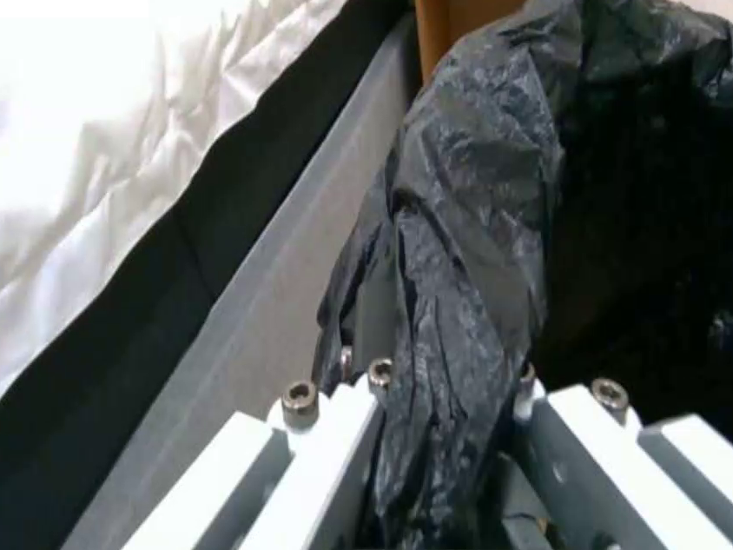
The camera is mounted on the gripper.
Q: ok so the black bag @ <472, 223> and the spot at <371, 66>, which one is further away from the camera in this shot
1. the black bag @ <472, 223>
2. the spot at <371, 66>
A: 2.
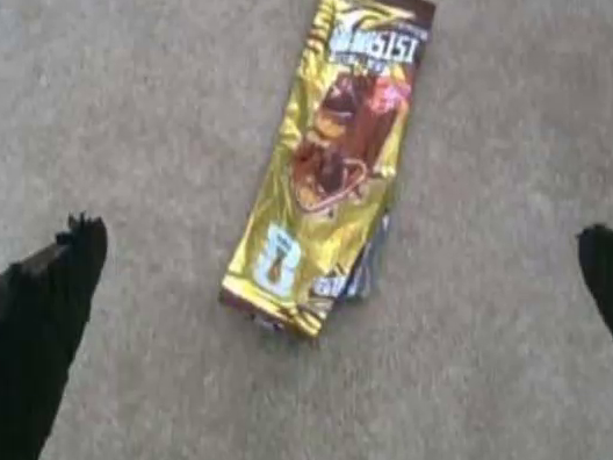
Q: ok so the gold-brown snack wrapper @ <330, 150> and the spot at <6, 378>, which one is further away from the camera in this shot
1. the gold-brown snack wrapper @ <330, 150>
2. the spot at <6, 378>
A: 1.
